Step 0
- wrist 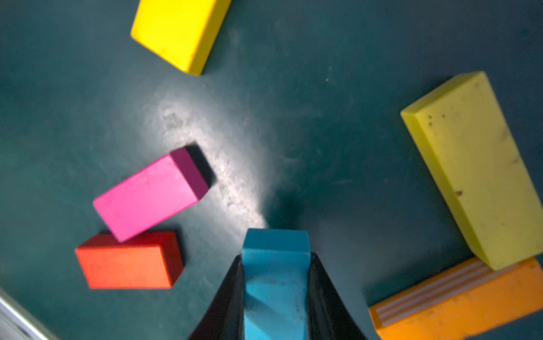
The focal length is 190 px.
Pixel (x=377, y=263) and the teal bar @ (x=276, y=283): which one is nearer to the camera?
teal bar @ (x=276, y=283)
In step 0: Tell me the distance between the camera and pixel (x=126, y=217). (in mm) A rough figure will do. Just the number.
111
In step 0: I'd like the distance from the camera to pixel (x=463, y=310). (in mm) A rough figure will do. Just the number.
104
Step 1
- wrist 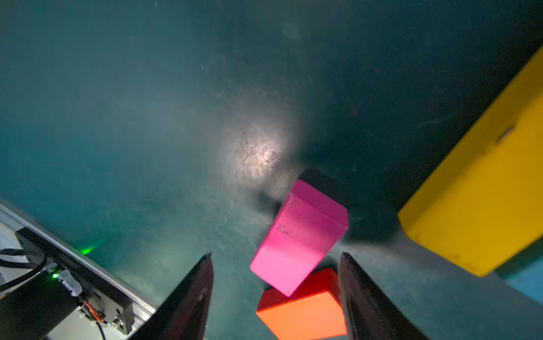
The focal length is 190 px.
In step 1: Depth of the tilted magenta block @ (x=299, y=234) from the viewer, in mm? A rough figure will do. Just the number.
93
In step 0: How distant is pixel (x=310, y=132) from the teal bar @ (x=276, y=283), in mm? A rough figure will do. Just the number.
70
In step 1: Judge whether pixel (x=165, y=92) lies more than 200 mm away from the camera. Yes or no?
No
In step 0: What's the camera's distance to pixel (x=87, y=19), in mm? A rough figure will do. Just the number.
102
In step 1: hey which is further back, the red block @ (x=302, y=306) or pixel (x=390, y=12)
red block @ (x=302, y=306)
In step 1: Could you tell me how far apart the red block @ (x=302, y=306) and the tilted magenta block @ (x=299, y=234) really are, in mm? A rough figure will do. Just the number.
49
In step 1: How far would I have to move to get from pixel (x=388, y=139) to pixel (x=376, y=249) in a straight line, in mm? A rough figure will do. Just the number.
55
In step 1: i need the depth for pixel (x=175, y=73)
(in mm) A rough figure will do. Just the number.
103
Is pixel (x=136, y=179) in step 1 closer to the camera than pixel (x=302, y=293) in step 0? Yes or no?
No
